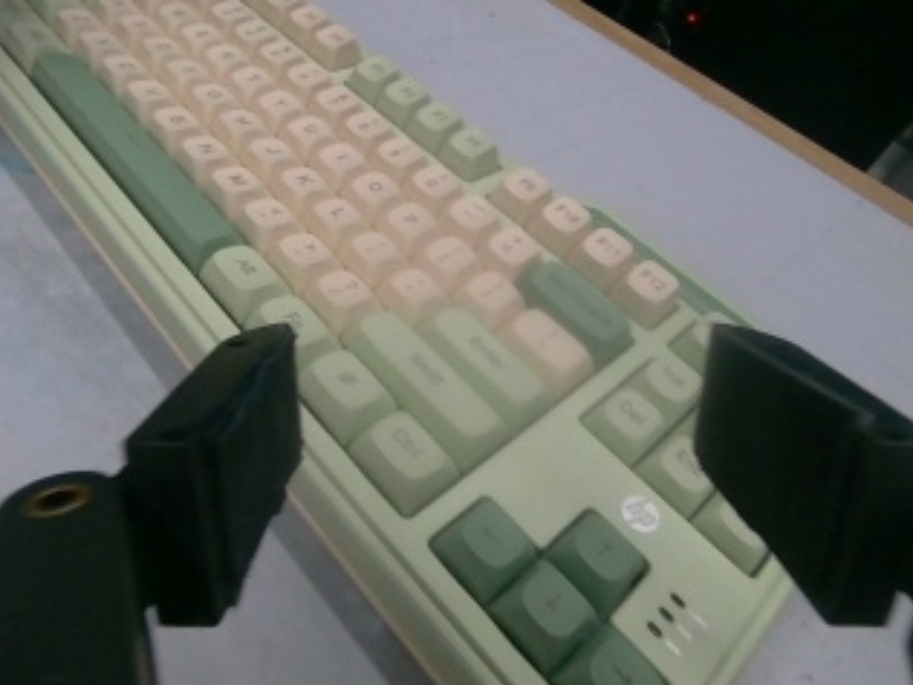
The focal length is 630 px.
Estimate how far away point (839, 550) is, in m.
0.071
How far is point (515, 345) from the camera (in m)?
0.182
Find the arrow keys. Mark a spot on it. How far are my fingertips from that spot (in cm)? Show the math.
Where the fingertips would meet: pixel (499, 383), depth ≈ 11.2 cm
Arrow keys: pixel (538, 570), depth ≈ 13.8 cm
Ahead = object depth − fingertip depth = 13.8 − 11.2 = 2.6 cm
Right of the fingertips ≈ 1.1 cm
Down from the fingertips ≈ 4.3 cm
Distance = √(ahead² + right² + down²) = √(2.6² + 1.1² + 4.3²) = 5.1 cm
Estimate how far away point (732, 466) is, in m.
0.090
